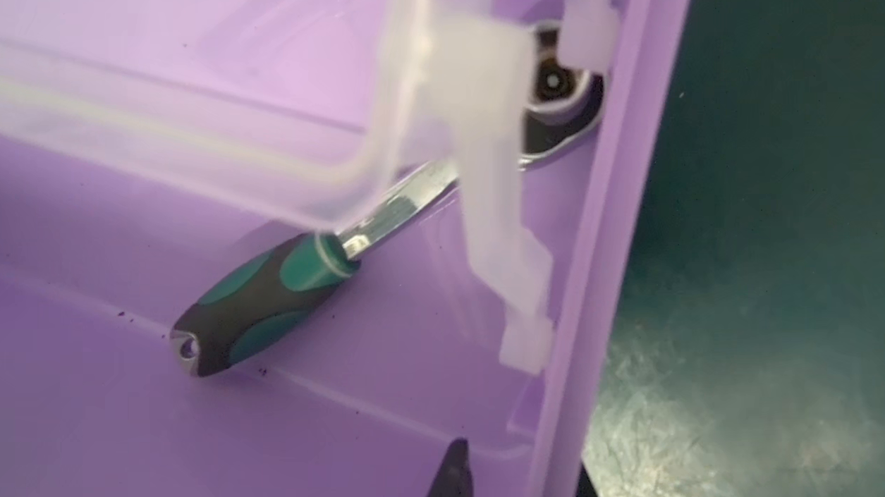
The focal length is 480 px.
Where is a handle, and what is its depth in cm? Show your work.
Pixel: (270, 294)
Endpoints: (181, 360), (340, 242)
Span in pixels = √((340 − 181)² + (360 − 242)²) = 198 px
Physical span ≈ 6.1 cm
Depth = focal length × physical span / span in pixels = 480 × 6.1 / 198 = 14.8 cm
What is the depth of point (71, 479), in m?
0.121
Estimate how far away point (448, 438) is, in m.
0.145
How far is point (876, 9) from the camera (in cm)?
11.3
